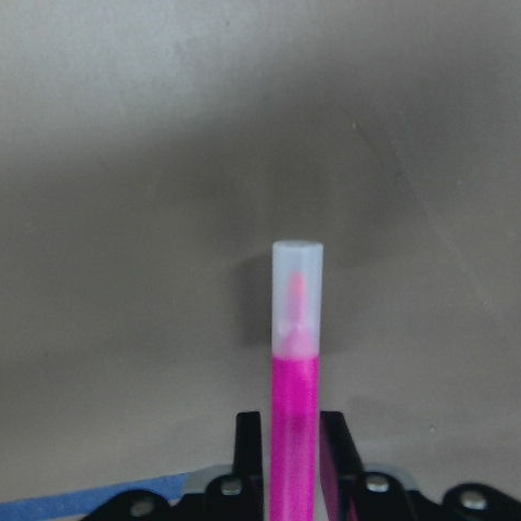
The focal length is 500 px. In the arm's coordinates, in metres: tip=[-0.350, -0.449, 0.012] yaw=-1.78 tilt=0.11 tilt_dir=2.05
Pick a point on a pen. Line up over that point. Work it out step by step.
Pen: pixel (296, 369)
Spot straight below the gripper: (289, 435)
Offset right in the picture ≈ 0.002 m
Offset up in the picture ≈ 0.023 m
Picture right, in the arm's axes = (cos(yaw), sin(yaw)) = (cos(-1.78), sin(-1.78)) = (-0.208, -0.978)
Picture up, in the arm's axes = (-sin(yaw), cos(yaw)) = (0.978, -0.208)
Move = offset right * picture right + offset up * picture up = 0.002 * (-0.208, -0.978) + 0.023 * (0.978, -0.208) = (0.022, -0.007) m
Goal = tip + move = (-0.350, -0.449) + (0.022, -0.007) = (-0.328, -0.456) m
Distance to move = sqrt(0.022^2 + (-0.007)^2) = 0.023 m
Lined up before the move (within 0.02 m)? 0.023 >= 0.02, so no
